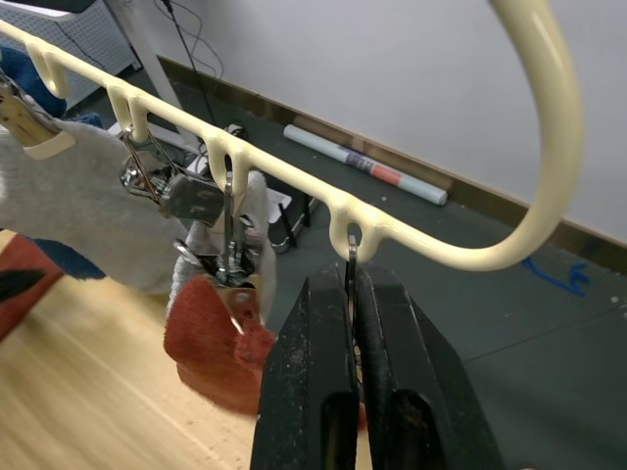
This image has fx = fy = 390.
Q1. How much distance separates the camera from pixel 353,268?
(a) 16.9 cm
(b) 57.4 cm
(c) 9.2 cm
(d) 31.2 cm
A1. (c)

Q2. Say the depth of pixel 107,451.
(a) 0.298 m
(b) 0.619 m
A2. (a)

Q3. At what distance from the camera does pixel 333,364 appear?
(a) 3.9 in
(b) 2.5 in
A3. (b)

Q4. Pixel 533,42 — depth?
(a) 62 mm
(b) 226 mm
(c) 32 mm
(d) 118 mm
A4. (a)

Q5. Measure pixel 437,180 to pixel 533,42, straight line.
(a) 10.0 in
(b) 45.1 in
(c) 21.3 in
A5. (b)

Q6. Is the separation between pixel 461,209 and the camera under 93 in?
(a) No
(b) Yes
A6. (b)

